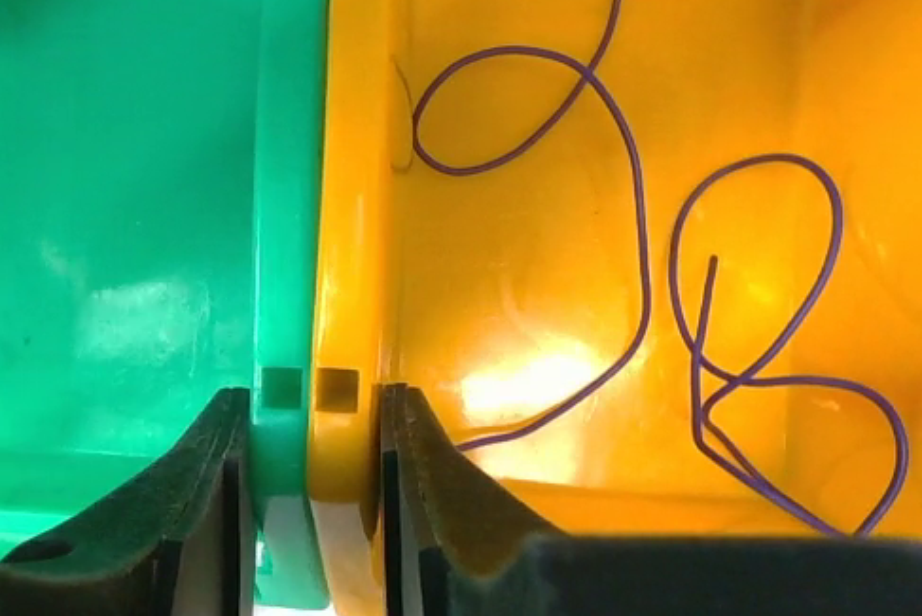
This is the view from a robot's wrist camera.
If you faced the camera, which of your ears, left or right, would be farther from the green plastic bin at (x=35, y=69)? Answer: left
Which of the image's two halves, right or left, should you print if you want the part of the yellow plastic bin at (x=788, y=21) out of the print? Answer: left
